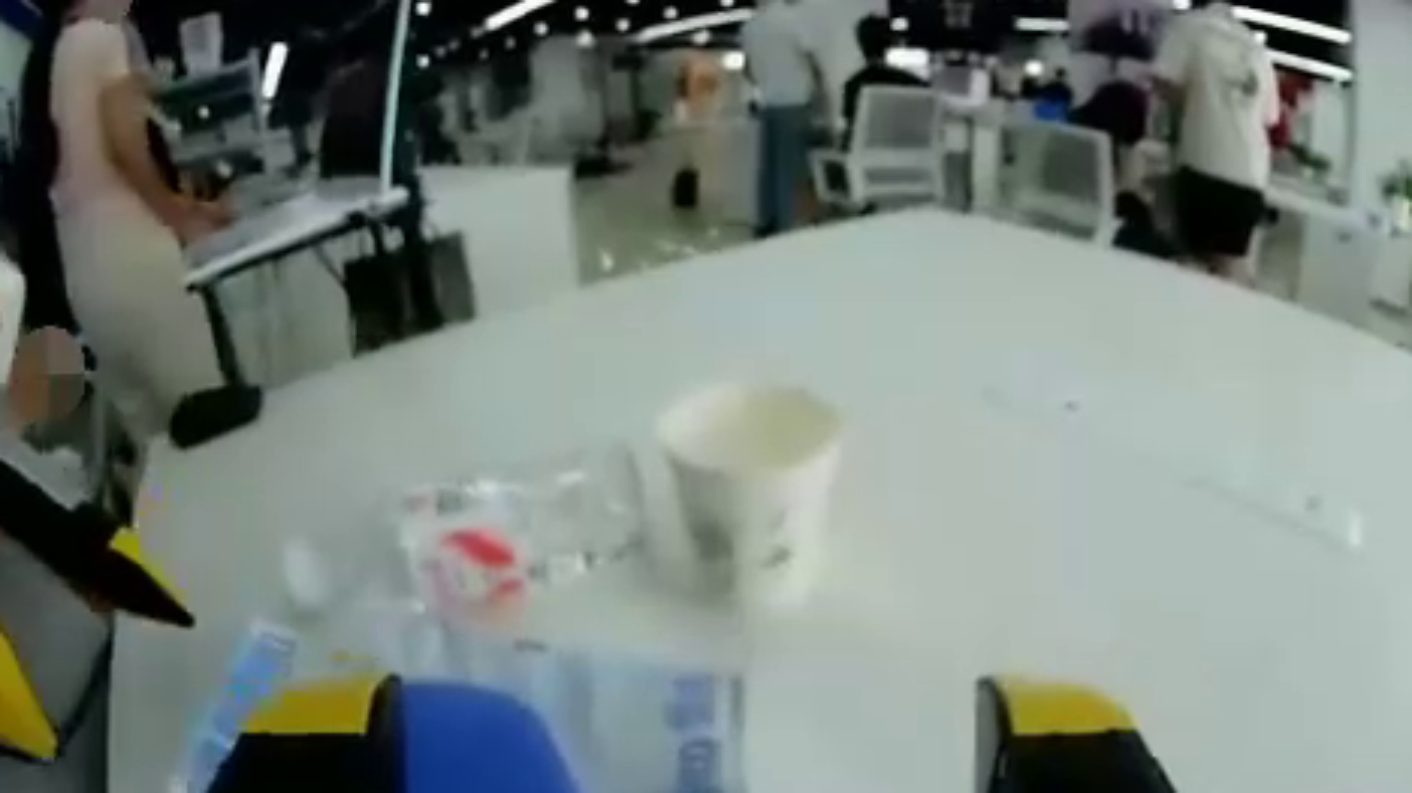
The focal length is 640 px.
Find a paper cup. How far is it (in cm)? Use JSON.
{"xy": [767, 502], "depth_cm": 23.2}
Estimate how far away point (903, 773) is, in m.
0.18
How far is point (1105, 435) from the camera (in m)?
0.36
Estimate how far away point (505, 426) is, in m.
0.43
